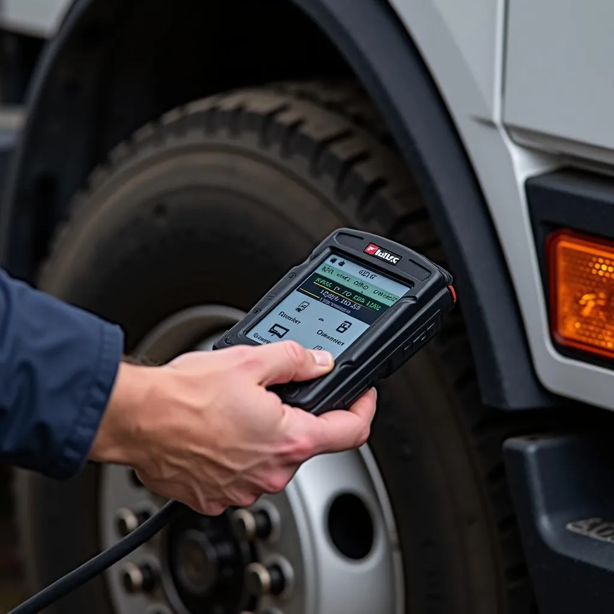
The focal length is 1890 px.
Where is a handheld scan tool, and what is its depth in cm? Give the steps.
Pixel: (350, 315)
Edge pixels: (213, 348), (445, 271)
Span in the image = √((445 − 213)² + (348 − 271)²) = 244 px
True span ≈ 15.5 cm
Depth = focal length × true span / span in the image = 1890 × 15.5 / 244 = 120.1 cm
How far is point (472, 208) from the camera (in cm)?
128.1
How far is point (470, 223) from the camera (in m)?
1.279
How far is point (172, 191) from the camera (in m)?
1.544
